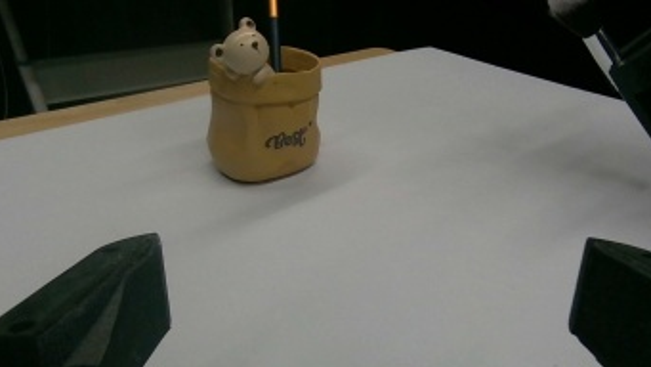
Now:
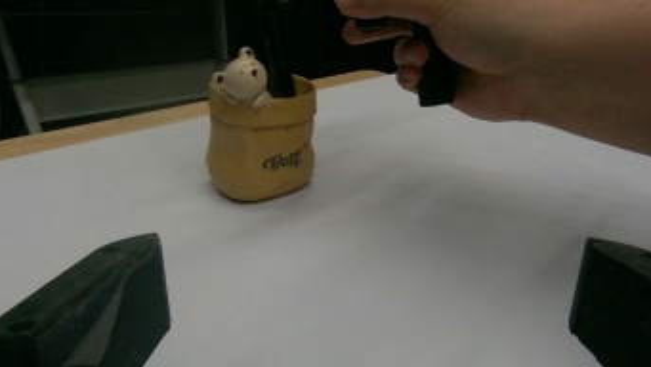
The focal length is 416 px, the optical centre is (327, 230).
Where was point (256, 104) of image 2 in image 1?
[257, 79]
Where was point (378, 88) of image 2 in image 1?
[388, 66]
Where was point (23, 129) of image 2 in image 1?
[31, 110]
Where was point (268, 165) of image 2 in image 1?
[271, 144]
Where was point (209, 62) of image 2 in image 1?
[216, 41]
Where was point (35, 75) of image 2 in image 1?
[41, 57]
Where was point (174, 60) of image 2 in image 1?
[181, 39]
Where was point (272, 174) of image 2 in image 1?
[275, 154]
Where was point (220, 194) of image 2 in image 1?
[222, 174]
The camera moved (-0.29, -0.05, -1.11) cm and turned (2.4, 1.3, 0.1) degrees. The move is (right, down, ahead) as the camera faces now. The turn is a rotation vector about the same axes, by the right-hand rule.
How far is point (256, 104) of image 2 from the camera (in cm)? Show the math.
In image 1: (257, 79)
Lens distortion: small
Without the rotation = (257, 79) rotated by (-2.4, -1.3, -0.1) degrees = (248, 98)
Parallax in x = 248 - 256 = -8 px, too small to triangulate
Depth ≈ 27.1 cm
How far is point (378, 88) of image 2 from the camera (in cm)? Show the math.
In image 1: (388, 66)
Lens distortion: small
Without the rotation = (388, 66) rotated by (-2.4, -1.3, -0.1) degrees = (377, 86)
Parallax in y = 86 - 88 = -2 px, too small to triangulate
Depth ≈ 59.2 cm
